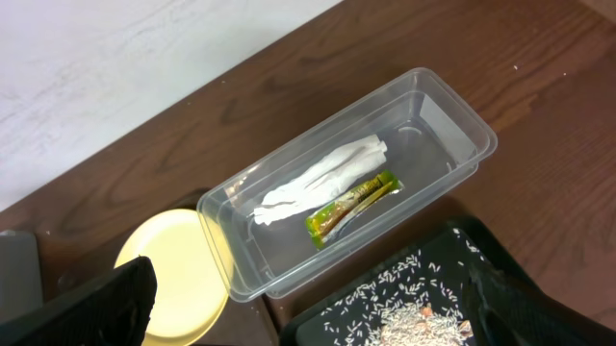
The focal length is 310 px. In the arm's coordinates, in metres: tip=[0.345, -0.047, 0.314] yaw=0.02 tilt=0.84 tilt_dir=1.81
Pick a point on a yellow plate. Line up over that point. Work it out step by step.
Yellow plate: at (167, 239)
Spot straight below the gripper: (367, 296)
Gap right in the picture ≈ -0.289 m
Gap up in the picture ≈ 0.079 m
Picture right, in the arm's axes = (cos(yaw), sin(yaw)) = (cos(0.02), sin(0.02)) = (1.000, 0.020)
Picture up, in the arm's axes = (-sin(yaw), cos(yaw)) = (-0.020, 1.000)
Move = gap right * picture right + gap up * picture up = -0.289 * (1.000, 0.020) + 0.079 * (-0.020, 1.000) = (-0.291, 0.073) m
Target = tip + move = (0.345, -0.047) + (-0.291, 0.073) = (0.054, 0.026) m
Length of the move = sqrt((-0.291)^2 + 0.073^2) = 0.300 m
Lined up to begin with (within 0.02 m)? 0.300 >= 0.02, so no
